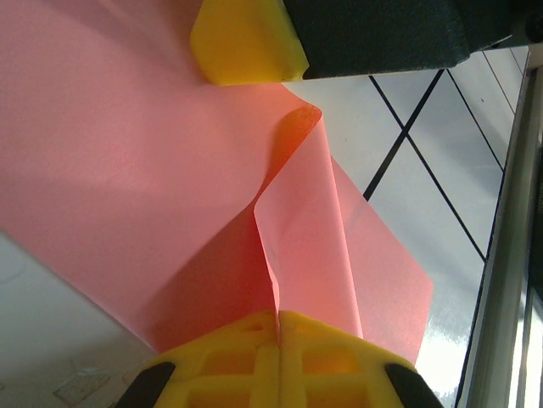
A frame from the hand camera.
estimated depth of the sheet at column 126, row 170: 87 mm
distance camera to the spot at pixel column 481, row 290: 195 mm
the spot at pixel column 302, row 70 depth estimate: 78 mm
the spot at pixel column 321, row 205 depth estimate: 122 mm
